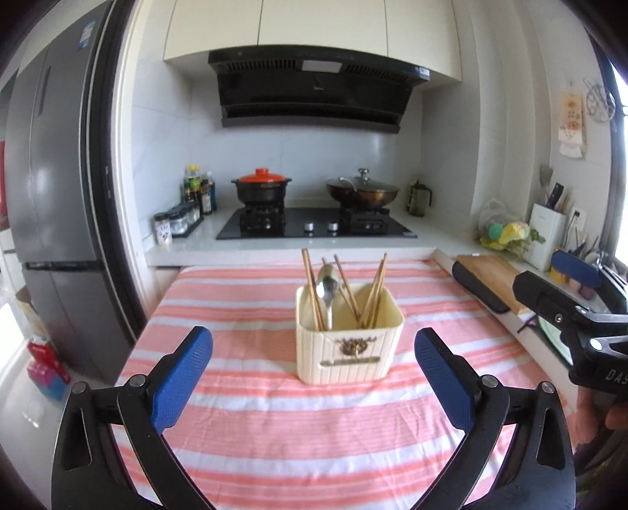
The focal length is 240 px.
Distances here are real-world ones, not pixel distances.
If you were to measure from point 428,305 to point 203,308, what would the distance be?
56.9 cm

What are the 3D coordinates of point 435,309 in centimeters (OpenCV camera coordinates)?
(31.8, 12.8, 55.5)

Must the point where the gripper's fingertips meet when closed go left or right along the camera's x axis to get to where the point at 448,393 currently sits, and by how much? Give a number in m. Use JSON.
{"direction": "right", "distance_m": 0.053}

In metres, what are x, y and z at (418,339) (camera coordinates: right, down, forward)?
(0.052, 0.038, 0.104)

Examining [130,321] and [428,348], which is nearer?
[428,348]

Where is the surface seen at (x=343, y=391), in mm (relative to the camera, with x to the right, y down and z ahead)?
(52, 218, 357)

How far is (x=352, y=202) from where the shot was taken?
929 mm

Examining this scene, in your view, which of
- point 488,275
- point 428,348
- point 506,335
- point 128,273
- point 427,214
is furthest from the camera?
point 427,214

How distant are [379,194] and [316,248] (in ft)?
1.168

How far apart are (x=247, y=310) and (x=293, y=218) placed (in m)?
0.590

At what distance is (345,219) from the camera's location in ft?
3.371

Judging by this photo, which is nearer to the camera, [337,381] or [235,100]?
[337,381]

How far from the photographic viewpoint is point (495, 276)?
1.853ft

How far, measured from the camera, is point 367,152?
1.194m

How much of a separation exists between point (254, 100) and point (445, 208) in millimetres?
1030

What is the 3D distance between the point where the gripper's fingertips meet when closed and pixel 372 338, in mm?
230

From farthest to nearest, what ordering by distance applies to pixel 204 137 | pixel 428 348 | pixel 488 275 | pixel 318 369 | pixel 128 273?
pixel 204 137 → pixel 128 273 → pixel 488 275 → pixel 318 369 → pixel 428 348

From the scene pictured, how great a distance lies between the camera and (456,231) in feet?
3.171

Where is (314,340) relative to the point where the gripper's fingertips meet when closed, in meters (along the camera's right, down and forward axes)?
(0.005, 0.077, 0.194)

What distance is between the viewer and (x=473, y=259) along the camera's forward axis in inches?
26.40

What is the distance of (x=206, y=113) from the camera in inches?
39.58

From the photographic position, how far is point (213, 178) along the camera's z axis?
1.150 meters

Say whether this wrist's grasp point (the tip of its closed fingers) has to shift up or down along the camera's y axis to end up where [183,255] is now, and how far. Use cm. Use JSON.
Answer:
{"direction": "up", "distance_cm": 4.8}

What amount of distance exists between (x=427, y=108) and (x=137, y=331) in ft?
5.788

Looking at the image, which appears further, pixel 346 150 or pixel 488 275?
pixel 346 150

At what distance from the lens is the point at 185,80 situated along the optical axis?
2.643ft

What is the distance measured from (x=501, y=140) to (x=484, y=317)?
809 millimetres
